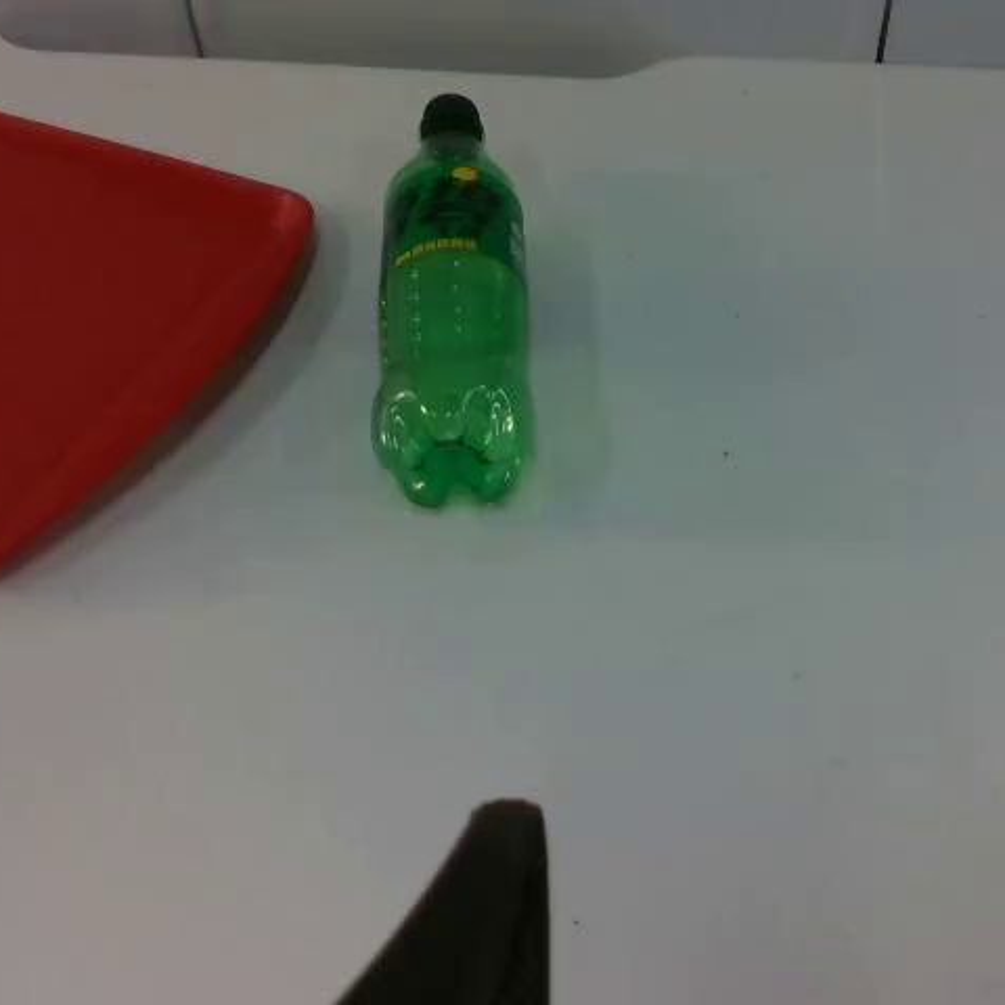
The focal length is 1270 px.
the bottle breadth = 6.0 cm
